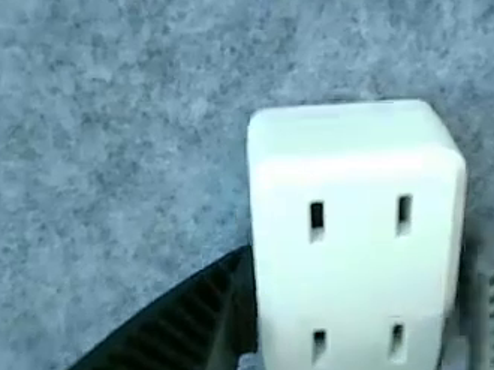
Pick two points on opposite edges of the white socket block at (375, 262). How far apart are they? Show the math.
Real size ≈ 3.2 cm
Edge pixels: (254, 270), (459, 257)
Size in the image = √((459 - 254)² + (270 - 257)²) = 205 px
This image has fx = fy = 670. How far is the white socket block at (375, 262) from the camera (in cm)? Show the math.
Depth = focal length · real size / size in the image = 670 · 3.2 / 205 = 10.5 cm
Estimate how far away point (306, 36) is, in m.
0.099
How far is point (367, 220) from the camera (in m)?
0.099
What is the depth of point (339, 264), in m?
0.103
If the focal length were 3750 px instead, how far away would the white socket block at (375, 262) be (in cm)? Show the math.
Depth = focal length · real size / size in the image = 3750 · 3.2 / 205 = 58.5 cm
